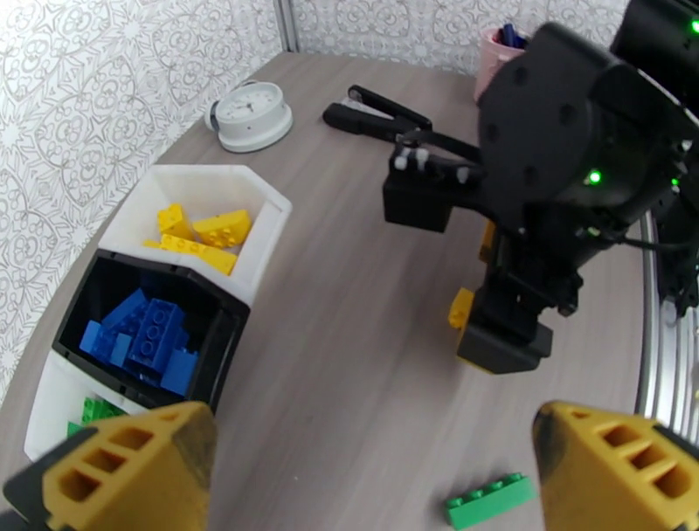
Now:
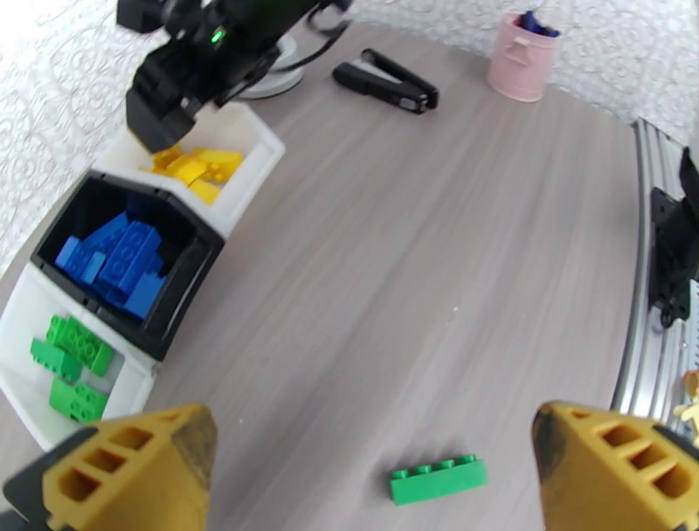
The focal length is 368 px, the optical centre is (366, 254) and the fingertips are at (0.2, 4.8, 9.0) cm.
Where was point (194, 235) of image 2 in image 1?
[219, 308]
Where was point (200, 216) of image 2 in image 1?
[222, 287]
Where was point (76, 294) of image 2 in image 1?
[108, 381]
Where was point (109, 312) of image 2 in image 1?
[147, 394]
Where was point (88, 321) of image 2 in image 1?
[129, 407]
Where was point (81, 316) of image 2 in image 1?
[120, 402]
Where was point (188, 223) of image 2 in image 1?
[211, 296]
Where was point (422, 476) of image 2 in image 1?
[475, 501]
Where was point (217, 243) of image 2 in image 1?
[242, 312]
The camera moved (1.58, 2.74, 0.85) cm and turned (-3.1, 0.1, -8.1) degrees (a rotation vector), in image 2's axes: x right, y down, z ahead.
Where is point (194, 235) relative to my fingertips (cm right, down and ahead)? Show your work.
Match in image 1: (219, 308)
Lens distortion: too large to triangulate
Depth ≈ 28.3 cm
Right of the camera ≈ -14.5 cm
Down from the camera ≈ -1.6 cm
From the fingertips = (right, down, depth) − fingertips = (-14.5, -1.6, 28.3) − (0.2, 4.8, 9.0) = (-14.7, -6.4, 19.3) cm
Between the fingers? no
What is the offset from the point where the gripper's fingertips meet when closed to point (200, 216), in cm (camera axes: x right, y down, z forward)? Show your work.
Match in image 1: (222, 287)
Lens distortion: too large to triangulate
Depth ≈ 28.4 cm
Right of the camera ≈ -14.0 cm
Down from the camera ≈ -3.2 cm
From the fingertips = (right, down, depth) − fingertips = (-14.0, -3.2, 28.4) − (0.2, 4.8, 9.0) = (-14.2, -8.0, 19.4) cm
Between the fingers? no
